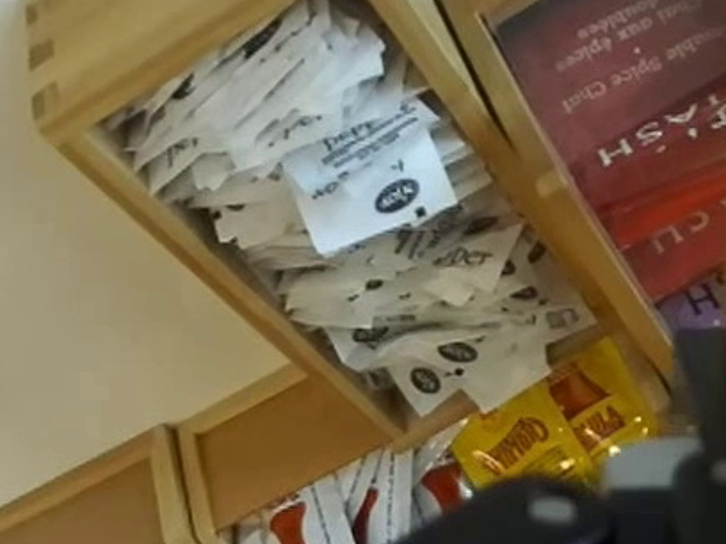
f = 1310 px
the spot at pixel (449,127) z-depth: 35.5 centimeters.
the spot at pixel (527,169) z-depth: 35.9 centimeters.
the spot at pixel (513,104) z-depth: 36.4 centimeters.
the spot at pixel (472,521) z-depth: 11.9 centimeters.
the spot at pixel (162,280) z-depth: 45.3 centimeters.
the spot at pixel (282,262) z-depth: 37.6 centimeters.
